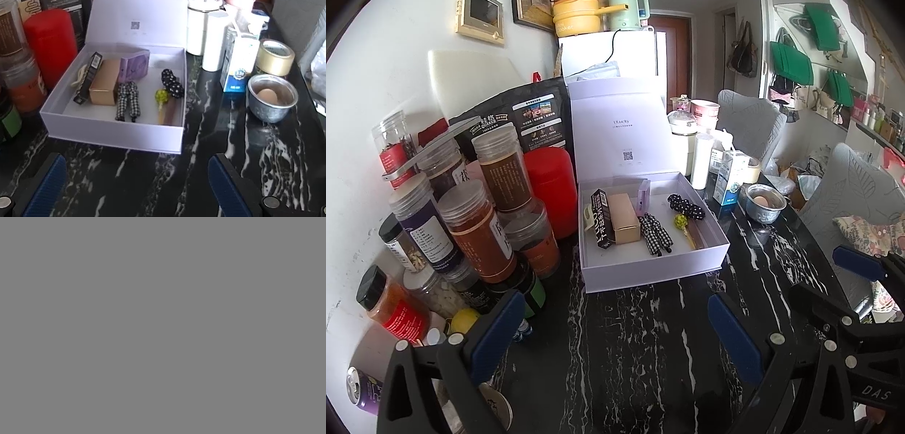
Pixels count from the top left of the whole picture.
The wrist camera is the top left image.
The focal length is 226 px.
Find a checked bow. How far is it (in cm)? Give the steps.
Location: (128, 100)
Endpoints: (117, 100), (139, 102)
Size in pixels = √((139 - 117)² + (102 - 100)²) = 22 px
Physical size ≈ 3.9 cm
Distance from the camera = focal length · physical size / size in pixels = 226 · 3.9 / 22 = 40.1 cm
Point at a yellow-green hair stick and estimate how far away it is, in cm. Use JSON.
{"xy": [162, 97], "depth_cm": 39.7}
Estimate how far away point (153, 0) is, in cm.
48.3
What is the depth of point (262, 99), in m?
0.36
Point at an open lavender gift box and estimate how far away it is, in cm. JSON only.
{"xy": [113, 134], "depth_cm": 32.9}
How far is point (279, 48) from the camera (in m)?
0.50
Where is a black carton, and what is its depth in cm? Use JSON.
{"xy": [89, 79], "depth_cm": 41.4}
